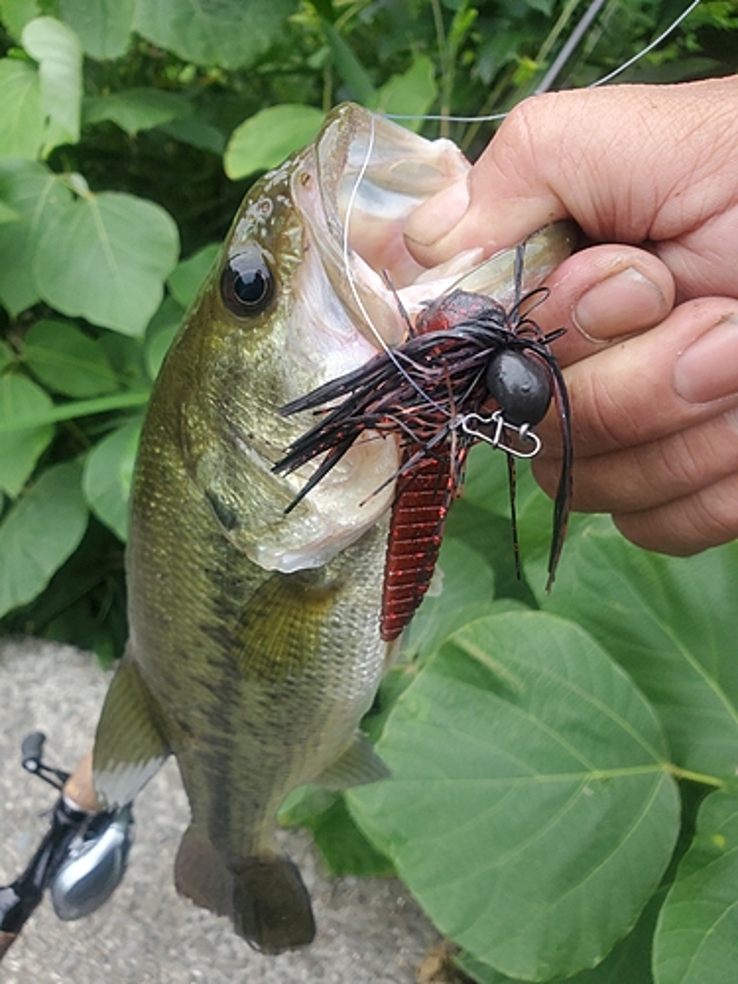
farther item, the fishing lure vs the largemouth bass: the largemouth bass
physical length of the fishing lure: 9.0 cm
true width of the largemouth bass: 7.0 cm
